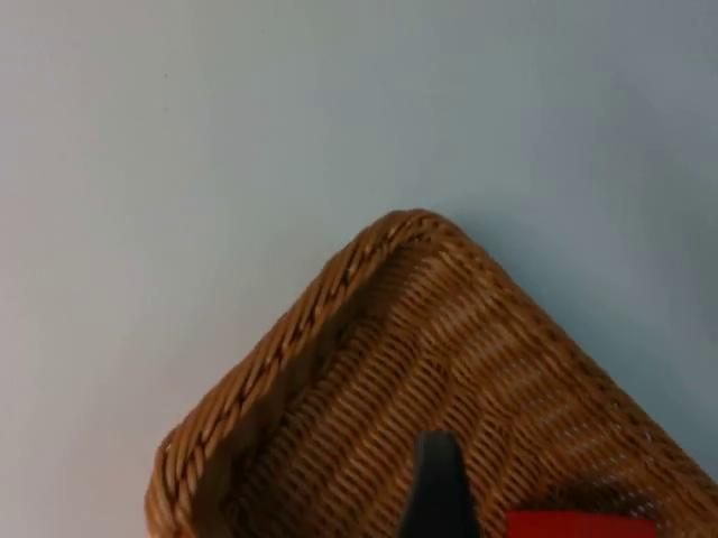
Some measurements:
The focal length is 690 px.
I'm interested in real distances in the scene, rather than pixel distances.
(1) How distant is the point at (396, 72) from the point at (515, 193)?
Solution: 11.0cm
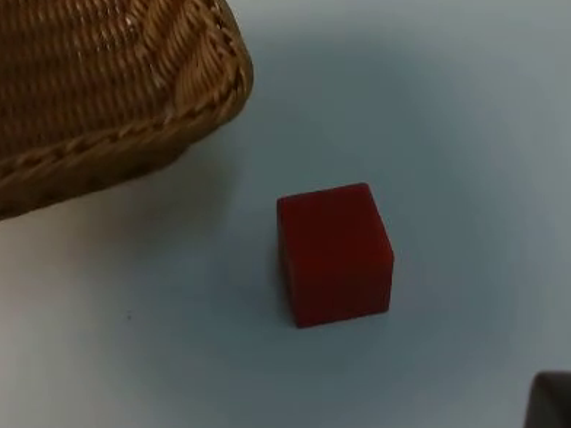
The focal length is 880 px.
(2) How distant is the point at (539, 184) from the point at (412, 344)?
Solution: 13.5cm
